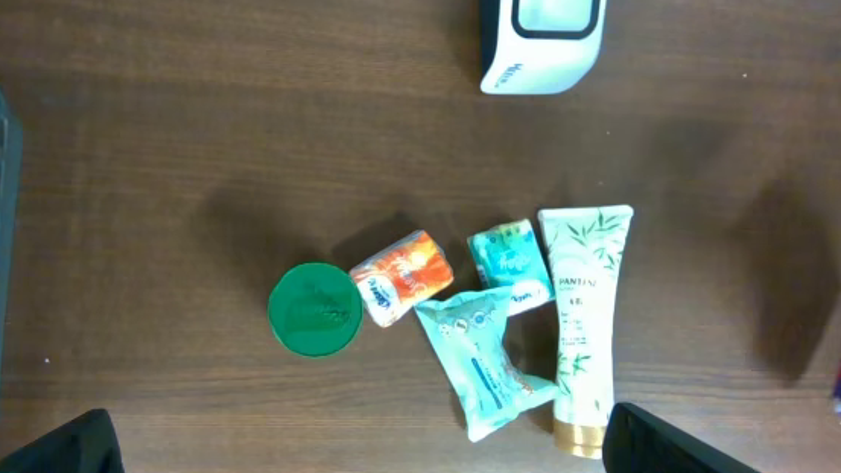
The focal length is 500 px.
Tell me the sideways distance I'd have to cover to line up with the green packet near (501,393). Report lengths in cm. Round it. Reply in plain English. The lateral offset of the green packet near (501,393) from the gripper fingertips is 11 centimeters right.
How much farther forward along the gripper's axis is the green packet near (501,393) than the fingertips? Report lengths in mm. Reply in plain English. The fingertips would draw even with the green packet near (501,393) after a forward move of 241 millimeters.
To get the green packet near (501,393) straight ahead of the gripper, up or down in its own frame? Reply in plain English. In gripper coordinates, pointing straight at the green packet near (501,393) requires the gripper to move down.
